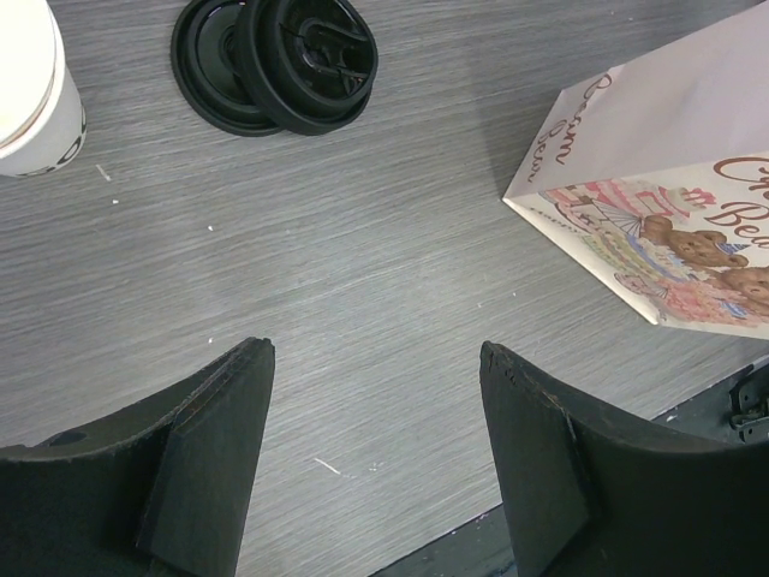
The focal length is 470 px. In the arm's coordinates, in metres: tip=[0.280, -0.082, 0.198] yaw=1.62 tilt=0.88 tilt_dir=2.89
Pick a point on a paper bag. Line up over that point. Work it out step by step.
Paper bag: pixel (642, 174)
Where the gripper would land: (283, 304)
Gap right in the image ≈ 0.176 m
Gap up in the image ≈ 0.077 m
Image right, in the arm's axes = (cos(yaw), sin(yaw)) = (cos(1.62), sin(1.62)) = (-0.049, 0.999)
Image up, in the arm's axes = (-sin(yaw), cos(yaw)) = (-0.999, -0.049)
Move = gap right * image right + gap up * image up = 0.176 * (-0.049, 0.999) + 0.077 * (-0.999, -0.049) = (-0.086, 0.172) m
New position = tip + move = (0.280, -0.082) + (-0.086, 0.172) = (0.194, 0.090) m
Length of the move = sqrt((-0.086)^2 + 0.172^2) = 0.192 m
Lined up before the move (within 0.02 m)? 0.192 >= 0.02, so no
